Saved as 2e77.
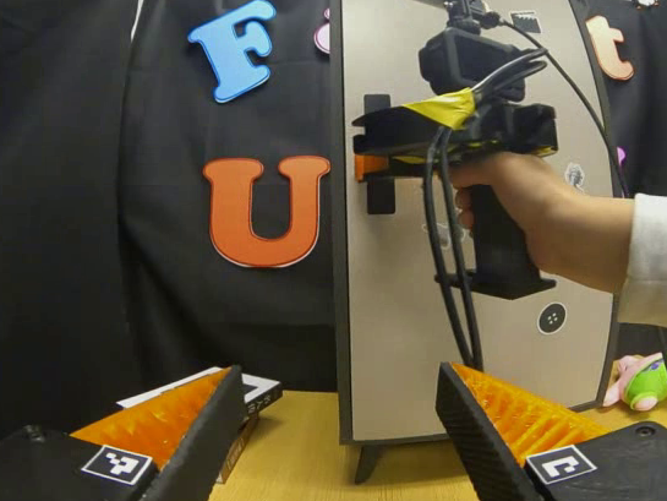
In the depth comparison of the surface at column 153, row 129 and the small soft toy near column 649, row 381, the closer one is the small soft toy near column 649, row 381.
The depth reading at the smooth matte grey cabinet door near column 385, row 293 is 45 cm.
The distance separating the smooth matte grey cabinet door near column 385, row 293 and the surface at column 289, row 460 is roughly 40 cm.
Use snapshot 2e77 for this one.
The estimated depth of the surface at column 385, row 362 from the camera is 45 cm.
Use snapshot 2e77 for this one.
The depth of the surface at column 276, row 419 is 73 cm.
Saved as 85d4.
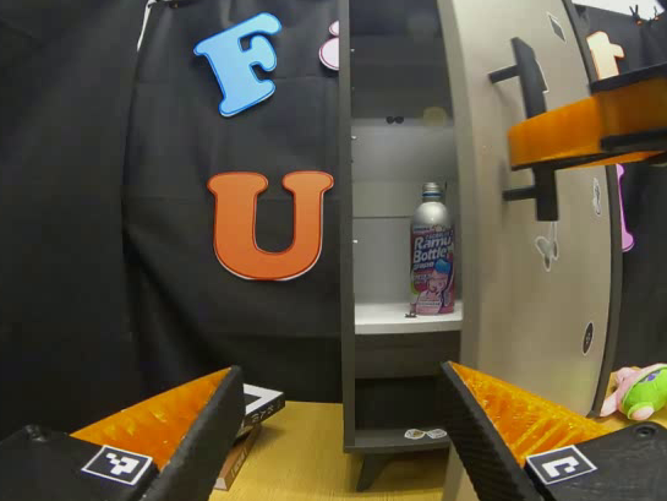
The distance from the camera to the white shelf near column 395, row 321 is 45 cm.
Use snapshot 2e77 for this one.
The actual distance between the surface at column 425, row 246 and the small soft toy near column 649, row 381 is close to 53 cm.
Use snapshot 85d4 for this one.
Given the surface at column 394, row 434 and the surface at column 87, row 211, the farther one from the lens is the surface at column 87, row 211.
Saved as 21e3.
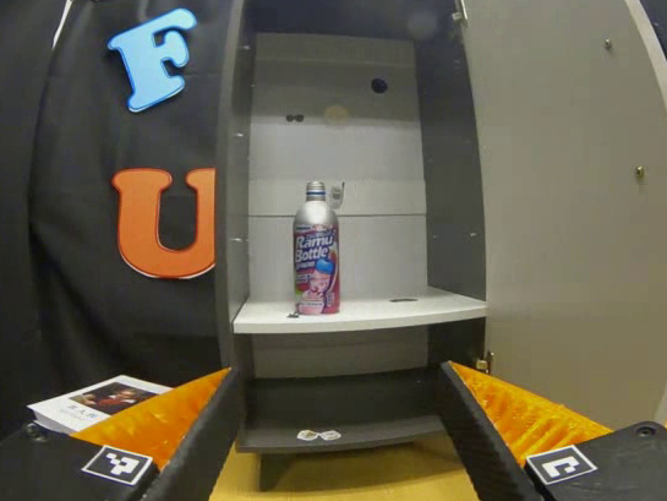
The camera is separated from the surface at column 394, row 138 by 73 cm.
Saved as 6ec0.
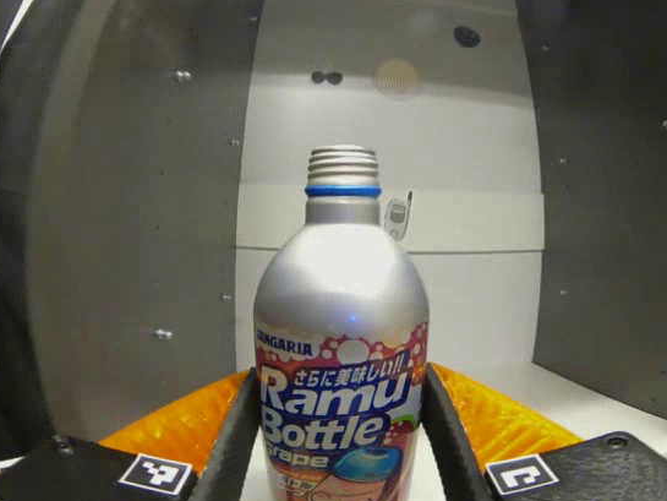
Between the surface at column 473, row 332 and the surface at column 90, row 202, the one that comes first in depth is the surface at column 90, row 202.
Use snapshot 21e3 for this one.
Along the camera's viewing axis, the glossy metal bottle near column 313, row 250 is 50 cm out.
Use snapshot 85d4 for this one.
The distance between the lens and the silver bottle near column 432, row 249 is 50 cm.
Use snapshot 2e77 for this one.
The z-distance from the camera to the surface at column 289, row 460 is 58 cm.
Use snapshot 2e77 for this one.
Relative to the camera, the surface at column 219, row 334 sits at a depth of 91 cm.
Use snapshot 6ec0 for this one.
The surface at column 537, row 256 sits 39 cm from the camera.
